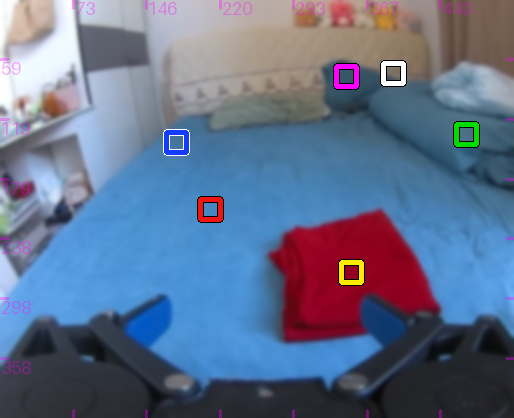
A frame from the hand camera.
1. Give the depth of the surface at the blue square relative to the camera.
Judging by eye, the surface at the blue square is 143 centimeters from the camera.
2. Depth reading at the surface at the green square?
In this image, the depth of the surface at the green square is roughly 72 centimeters.
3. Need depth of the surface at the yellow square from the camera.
Judging by eye, the surface at the yellow square is 44 centimeters from the camera.
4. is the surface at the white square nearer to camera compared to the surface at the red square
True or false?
False
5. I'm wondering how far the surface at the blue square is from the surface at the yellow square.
As the crow flies, the surface at the yellow square to the surface at the blue square is 121 centimeters.
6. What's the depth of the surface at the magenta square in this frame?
Seen from the camera, the surface at the magenta square lies at a depth of 171 centimeters.
